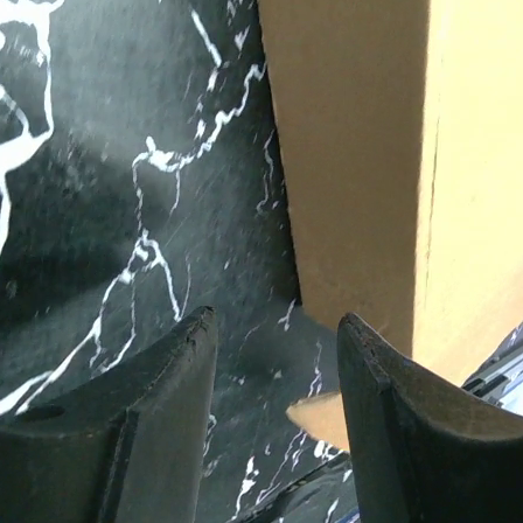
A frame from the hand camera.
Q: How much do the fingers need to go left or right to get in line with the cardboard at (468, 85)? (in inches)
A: 2.2 inches right
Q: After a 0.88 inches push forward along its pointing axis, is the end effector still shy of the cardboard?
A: yes
